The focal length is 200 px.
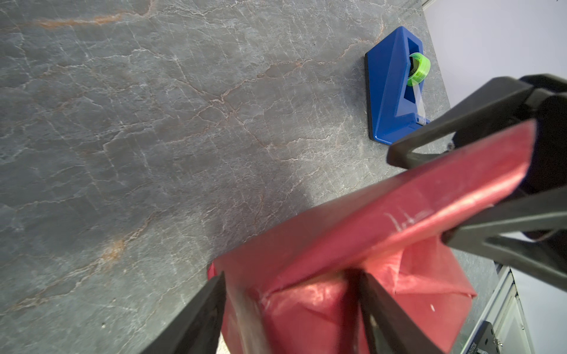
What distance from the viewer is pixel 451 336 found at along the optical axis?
120mm

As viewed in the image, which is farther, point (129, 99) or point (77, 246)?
point (129, 99)

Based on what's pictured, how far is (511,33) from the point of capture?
44.2cm

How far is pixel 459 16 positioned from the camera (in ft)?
1.655

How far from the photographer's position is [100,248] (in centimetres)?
14.6

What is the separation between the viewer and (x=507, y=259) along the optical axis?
9.7 cm

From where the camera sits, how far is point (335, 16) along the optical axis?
0.327 m

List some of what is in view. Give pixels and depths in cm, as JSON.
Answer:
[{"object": "tape dispenser", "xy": [395, 89], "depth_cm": 29.2}]

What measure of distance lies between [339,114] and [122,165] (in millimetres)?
262

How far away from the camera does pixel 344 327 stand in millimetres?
83

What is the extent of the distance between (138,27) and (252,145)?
141 millimetres

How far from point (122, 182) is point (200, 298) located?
0.133 m

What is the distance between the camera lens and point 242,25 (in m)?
0.236

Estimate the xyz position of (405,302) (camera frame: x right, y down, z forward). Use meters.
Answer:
(0.059, 0.059, 0.099)

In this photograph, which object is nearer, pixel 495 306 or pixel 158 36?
pixel 158 36

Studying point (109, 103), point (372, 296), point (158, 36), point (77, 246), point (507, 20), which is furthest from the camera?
point (507, 20)

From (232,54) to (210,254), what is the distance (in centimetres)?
19.9

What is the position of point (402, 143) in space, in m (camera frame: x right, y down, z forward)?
(0.068, -0.017, 0.119)
